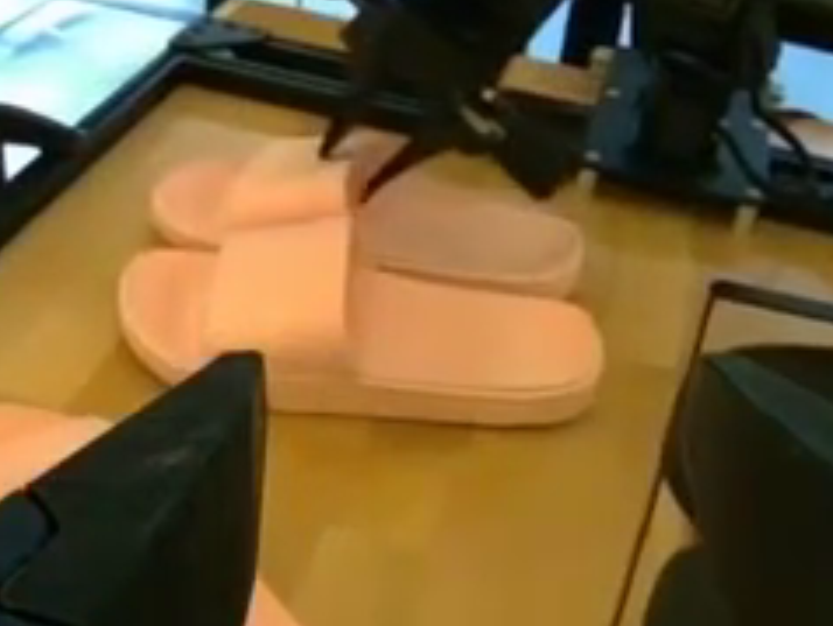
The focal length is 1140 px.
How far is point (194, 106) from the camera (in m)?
0.83
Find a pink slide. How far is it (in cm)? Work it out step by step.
Position in the image: (456, 236)
Edge pixels: (169, 174), (578, 231)
Apparent size = sqrt((578 - 169)^2 + (231 - 174)^2) = 413 px
Physical size ≈ 25.4 cm
Distance from the camera = focal length * physical size / apparent size = 1140 * 25.4 / 413 = 70.1 cm
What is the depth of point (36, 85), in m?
2.80
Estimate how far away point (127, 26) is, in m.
3.14
